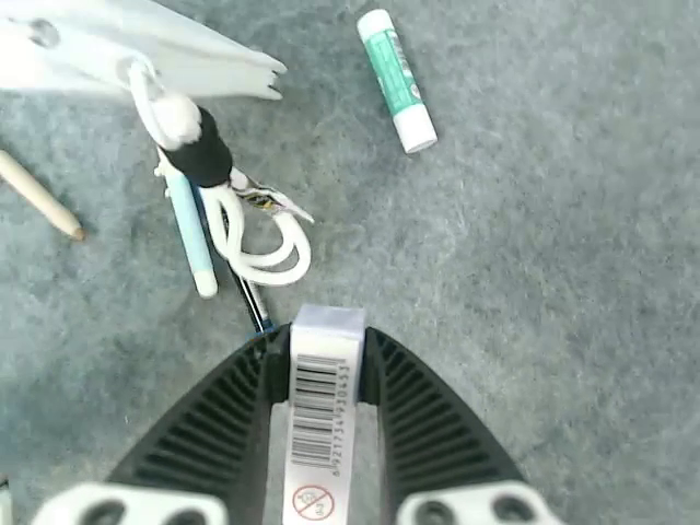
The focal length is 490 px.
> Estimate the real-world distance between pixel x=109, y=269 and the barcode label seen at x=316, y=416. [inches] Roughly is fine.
About 9in apart.
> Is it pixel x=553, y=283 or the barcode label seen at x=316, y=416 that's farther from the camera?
Pixel x=553, y=283 is farther.
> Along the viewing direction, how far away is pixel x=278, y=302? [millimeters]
It's about 293mm away.
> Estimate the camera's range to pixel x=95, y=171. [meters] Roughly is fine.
That's 0.29m.
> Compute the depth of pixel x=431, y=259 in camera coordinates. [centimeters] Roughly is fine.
Estimated at 30cm.
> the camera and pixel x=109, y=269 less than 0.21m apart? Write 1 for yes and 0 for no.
0
